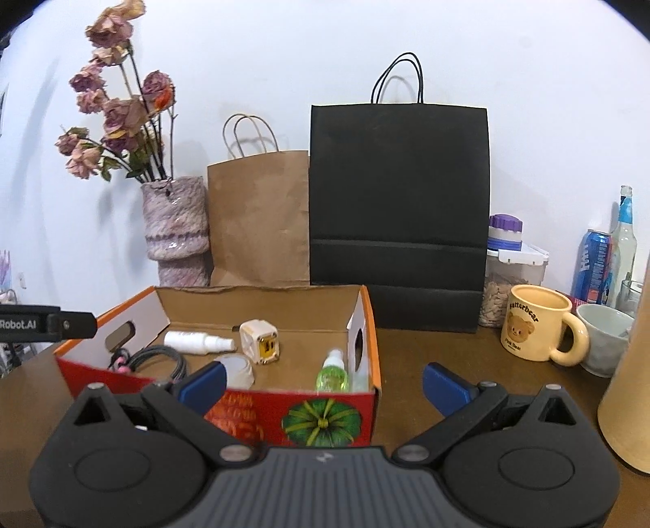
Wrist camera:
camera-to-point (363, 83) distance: 16.9 in
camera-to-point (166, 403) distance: 2.8 in
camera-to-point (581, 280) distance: 16.6 in
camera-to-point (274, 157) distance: 18.0 in
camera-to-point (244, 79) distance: 18.3 in
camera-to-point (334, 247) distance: 16.7 in
